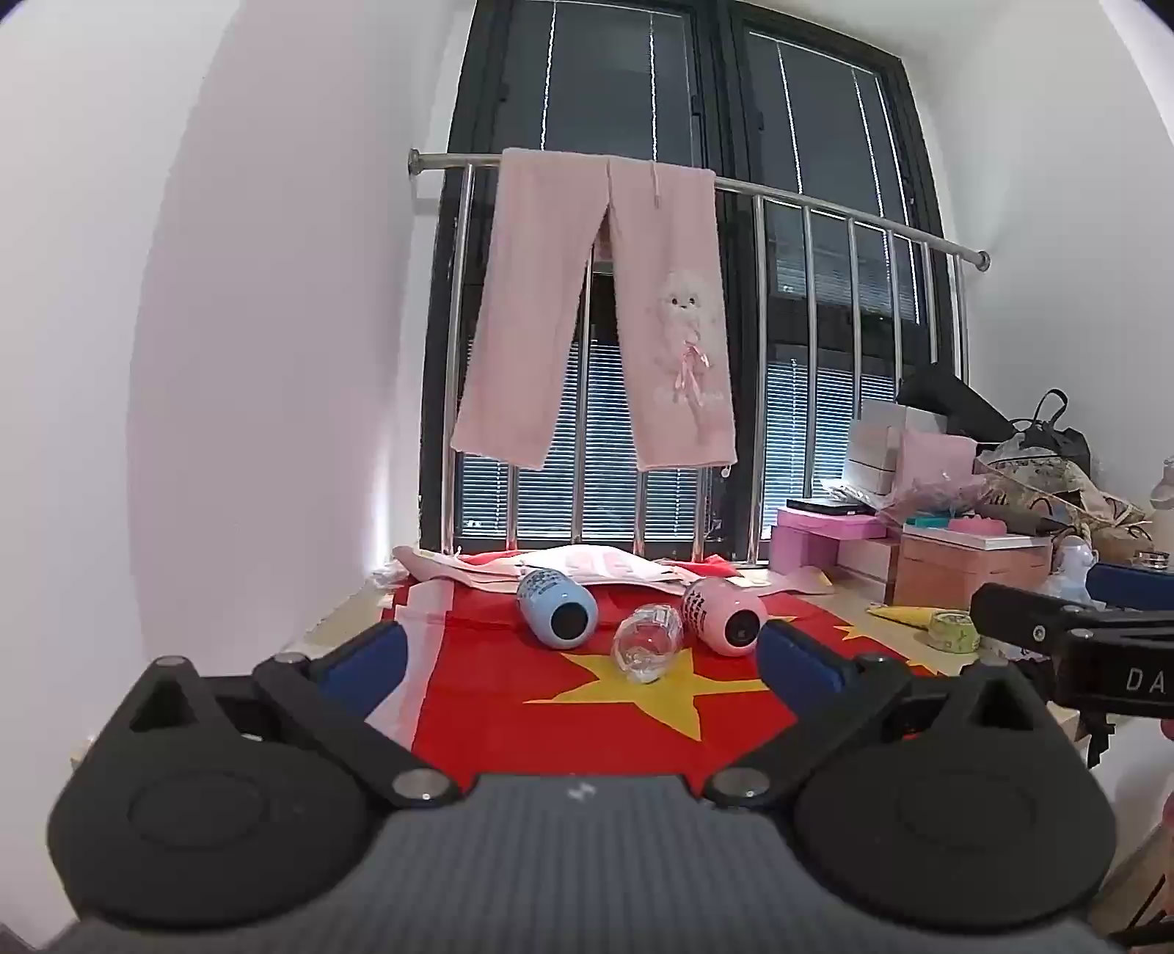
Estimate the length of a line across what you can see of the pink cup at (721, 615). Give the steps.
Physical size: about 7.4 cm
Edges: (707, 643), (737, 587)
Size in the image = sqrt((737 - 707)^2 + (643 - 587)^2) = 64 px
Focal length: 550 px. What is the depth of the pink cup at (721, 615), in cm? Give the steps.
Depth = focal length * physical size / size in the image = 550 * 7.4 / 64 = 63.6 cm
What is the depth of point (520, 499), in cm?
112.0
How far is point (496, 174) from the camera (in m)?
1.045
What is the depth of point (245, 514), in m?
0.458
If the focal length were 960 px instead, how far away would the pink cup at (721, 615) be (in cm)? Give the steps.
Depth = focal length * physical size / size in the image = 960 * 7.4 / 64 = 111.0 cm
